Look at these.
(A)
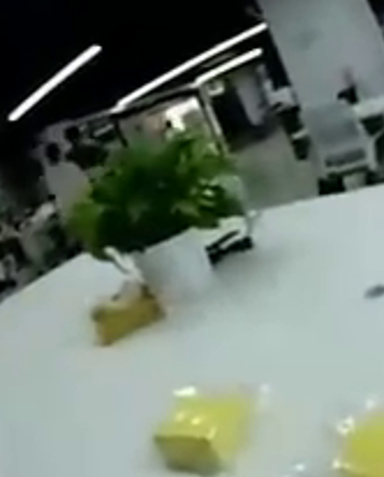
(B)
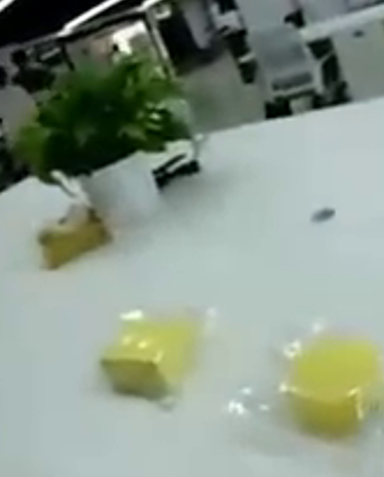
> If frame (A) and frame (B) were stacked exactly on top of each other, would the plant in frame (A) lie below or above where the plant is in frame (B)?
Below.
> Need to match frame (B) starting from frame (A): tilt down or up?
Down.
